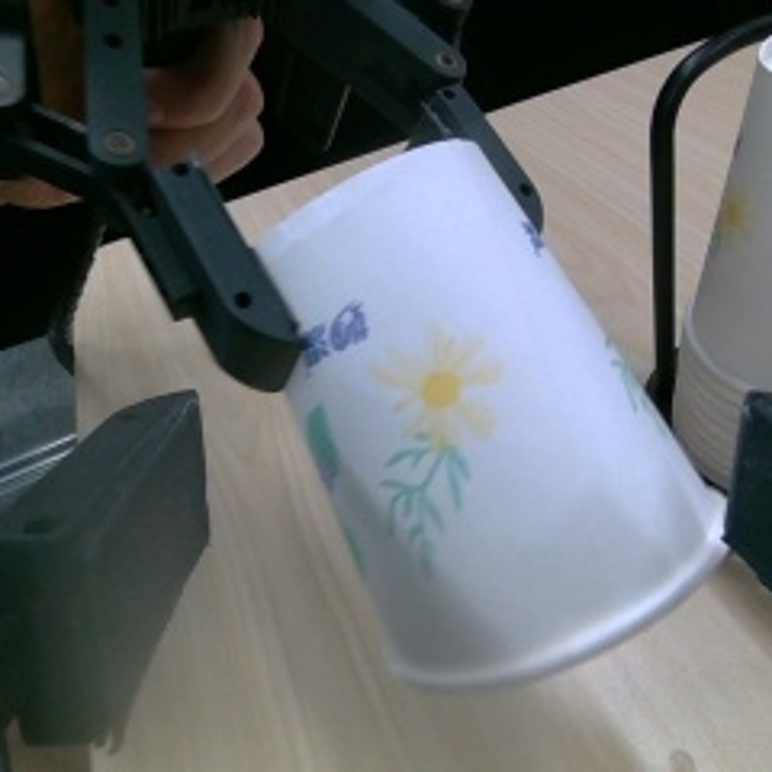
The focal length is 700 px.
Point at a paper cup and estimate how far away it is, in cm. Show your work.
Location: (532, 509)
Opposite edges: (321, 201), (597, 650)
Size in pixels = √((597 - 321)² + (650 - 201)²) = 527 px
Physical size ≈ 8.3 cm
Depth = focal length · physical size / size in pixels = 700 · 8.3 / 527 = 11.0 cm
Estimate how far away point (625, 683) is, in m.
0.194
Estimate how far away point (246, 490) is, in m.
0.273
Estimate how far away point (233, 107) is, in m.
0.199
